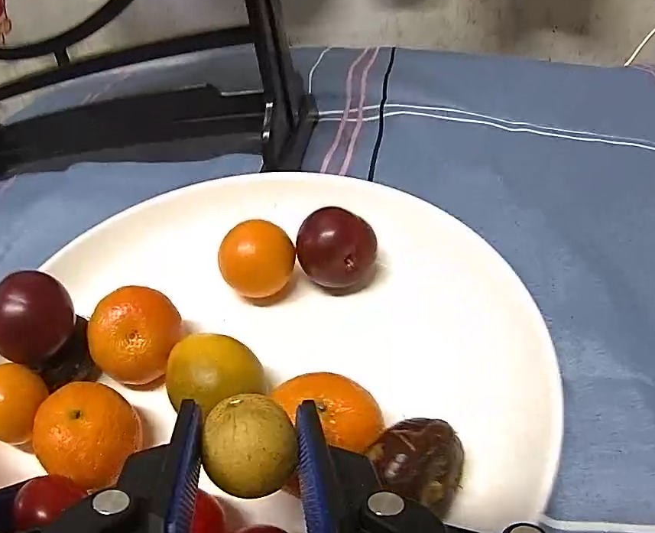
Roughly how far is the spot at (475, 90) from the spot at (68, 300) in the actual scene?
=> 14.8 in.
Let me know the depth of the spot at (368, 203).
=> 9.6 in.
What distance separates the spot at (475, 90) from the camera?
=> 15.7 in.
